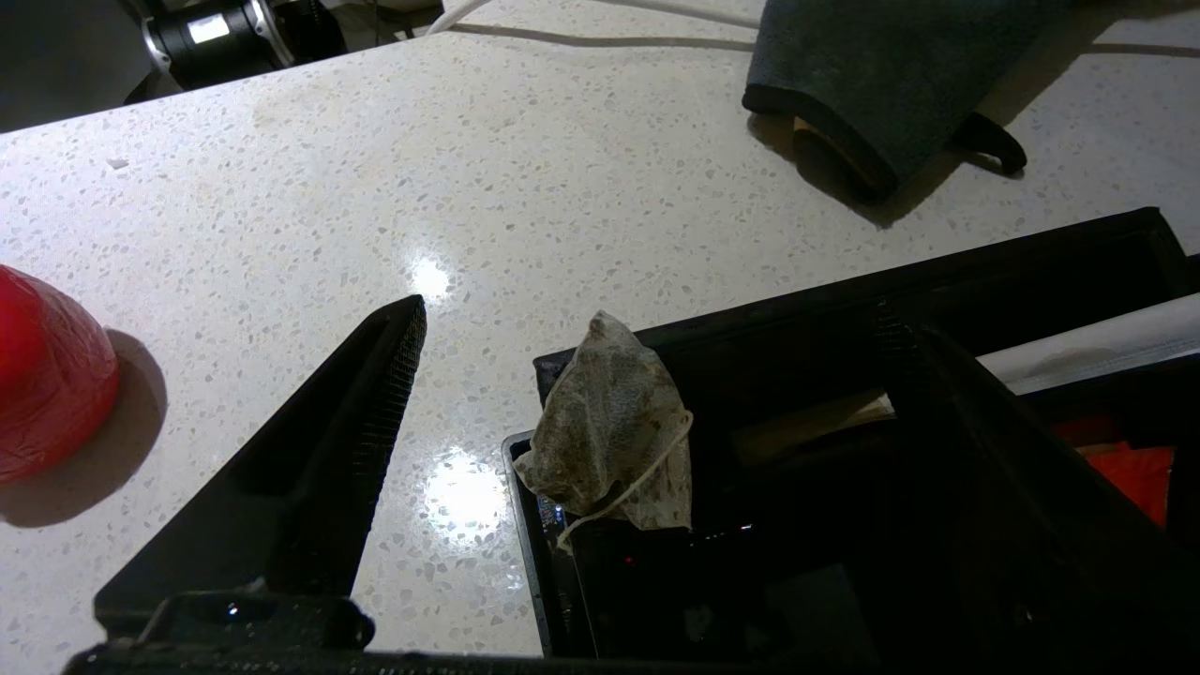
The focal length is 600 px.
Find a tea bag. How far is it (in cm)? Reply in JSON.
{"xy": [609, 427], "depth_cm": 12.7}
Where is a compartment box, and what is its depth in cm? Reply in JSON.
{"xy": [845, 309], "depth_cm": 15.1}
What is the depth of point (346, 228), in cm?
27.8
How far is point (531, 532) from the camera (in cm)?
19.9
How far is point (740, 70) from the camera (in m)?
0.311
